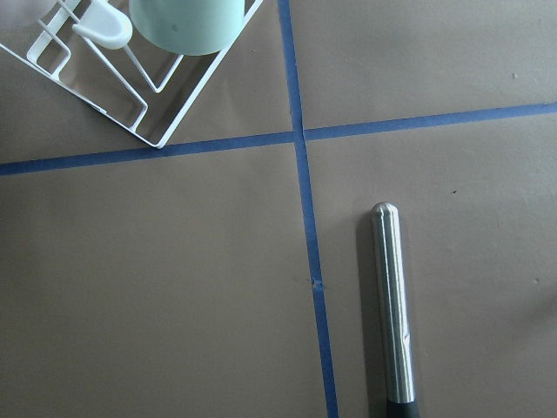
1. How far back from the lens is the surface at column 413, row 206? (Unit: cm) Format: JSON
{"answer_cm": 36.6}
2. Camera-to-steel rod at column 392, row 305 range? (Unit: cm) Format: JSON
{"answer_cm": 34.8}
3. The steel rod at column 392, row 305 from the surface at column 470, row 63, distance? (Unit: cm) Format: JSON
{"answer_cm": 22.9}
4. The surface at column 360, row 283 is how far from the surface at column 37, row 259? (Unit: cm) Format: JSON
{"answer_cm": 28.0}
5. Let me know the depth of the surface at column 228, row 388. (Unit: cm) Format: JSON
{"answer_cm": 35.6}
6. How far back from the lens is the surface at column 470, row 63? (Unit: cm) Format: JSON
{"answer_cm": 36.7}
